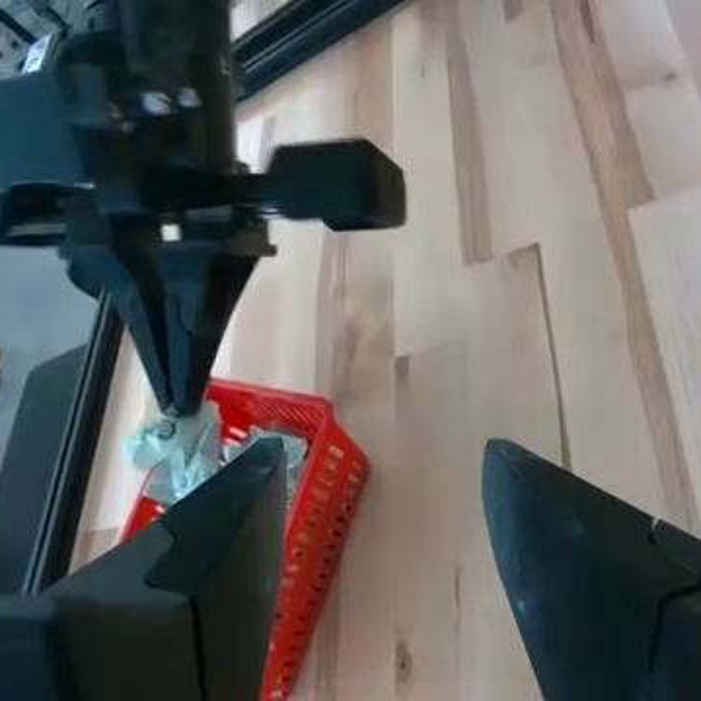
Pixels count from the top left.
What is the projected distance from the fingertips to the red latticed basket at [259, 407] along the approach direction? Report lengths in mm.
about 213 millimeters
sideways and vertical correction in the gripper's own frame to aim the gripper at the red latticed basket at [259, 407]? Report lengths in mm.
left 48 millimeters, then down 86 millimeters
